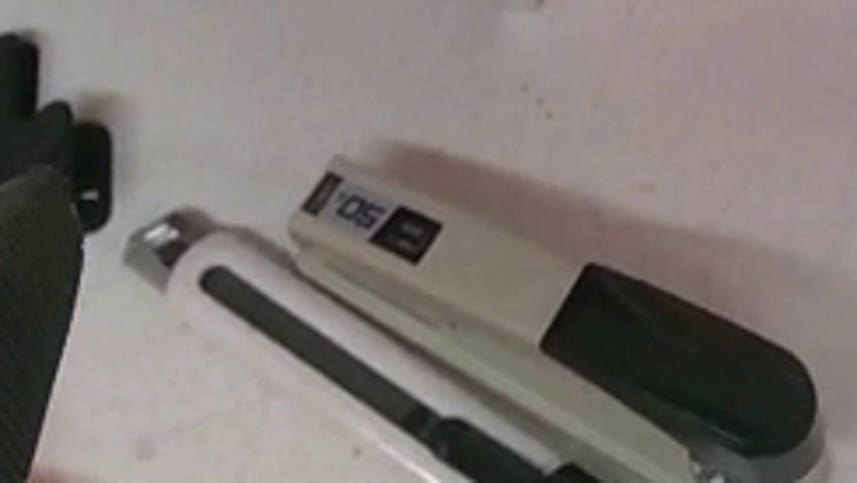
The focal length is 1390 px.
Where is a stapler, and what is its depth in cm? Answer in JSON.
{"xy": [662, 393], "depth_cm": 31.3}
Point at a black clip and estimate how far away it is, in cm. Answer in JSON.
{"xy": [12, 138], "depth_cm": 40.8}
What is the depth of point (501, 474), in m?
0.349
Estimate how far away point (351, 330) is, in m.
0.372
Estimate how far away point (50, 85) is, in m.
0.426
